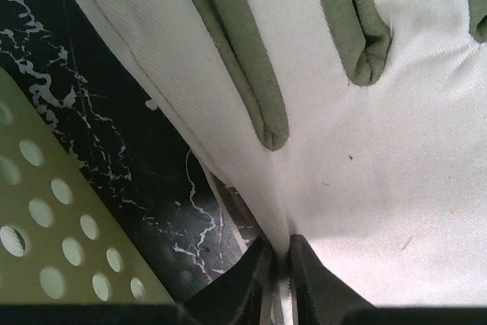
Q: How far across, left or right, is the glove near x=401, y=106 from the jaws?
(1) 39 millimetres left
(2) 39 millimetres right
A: 2
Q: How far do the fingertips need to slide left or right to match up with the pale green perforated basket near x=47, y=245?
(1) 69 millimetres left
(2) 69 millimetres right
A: 1
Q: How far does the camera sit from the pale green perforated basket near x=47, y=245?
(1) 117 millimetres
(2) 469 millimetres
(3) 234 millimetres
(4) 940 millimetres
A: 1
